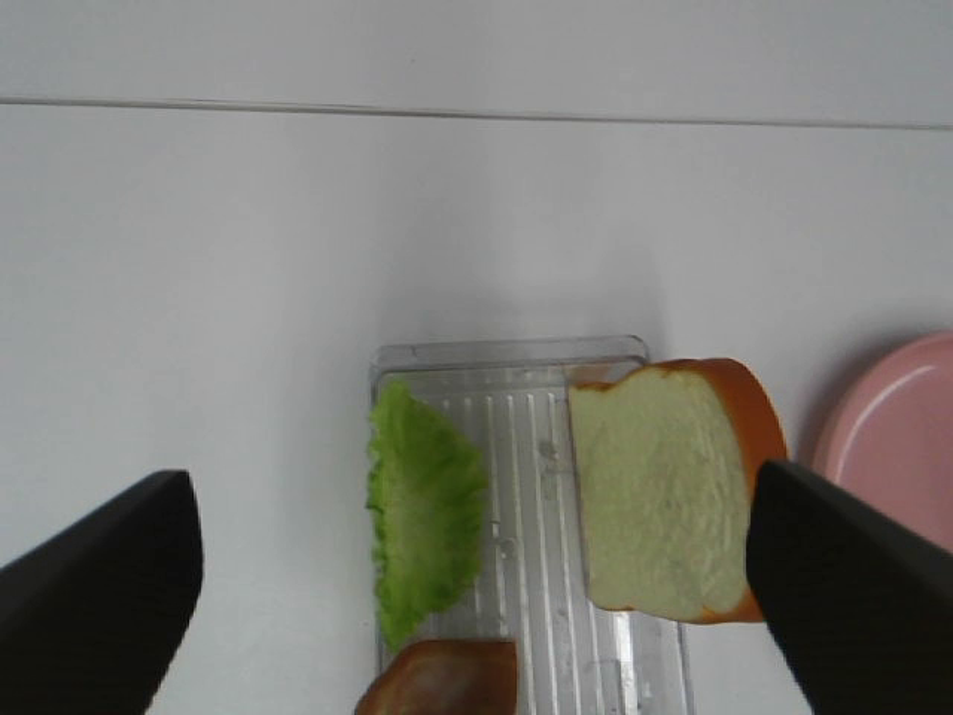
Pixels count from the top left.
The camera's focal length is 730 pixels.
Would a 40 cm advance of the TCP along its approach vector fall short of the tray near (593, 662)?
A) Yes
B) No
B) No

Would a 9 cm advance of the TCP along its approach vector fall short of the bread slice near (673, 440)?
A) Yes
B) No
A) Yes

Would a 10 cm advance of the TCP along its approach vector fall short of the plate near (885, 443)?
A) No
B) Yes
B) Yes

